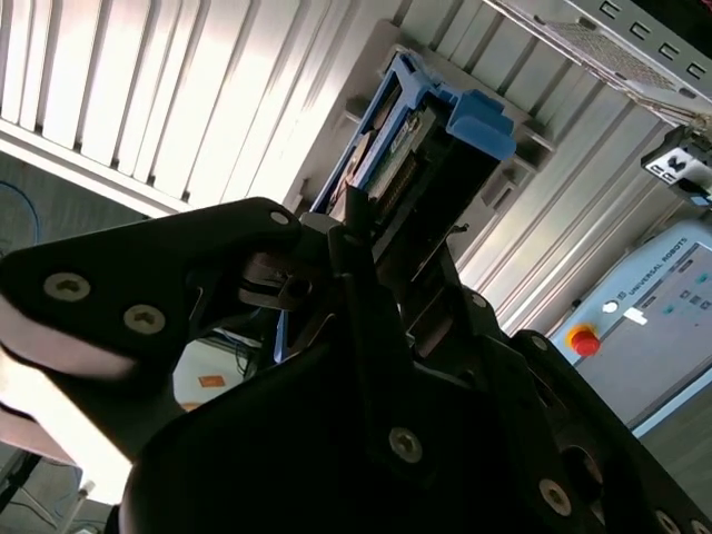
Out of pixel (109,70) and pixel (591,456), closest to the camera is pixel (591,456).
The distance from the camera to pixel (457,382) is 9cm.
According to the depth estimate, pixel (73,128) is 45cm from the camera.
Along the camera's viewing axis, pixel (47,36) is 40cm out.
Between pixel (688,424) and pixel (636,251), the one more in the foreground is pixel (636,251).
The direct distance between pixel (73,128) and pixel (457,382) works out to 50cm.
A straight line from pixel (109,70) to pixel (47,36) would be 6cm long.
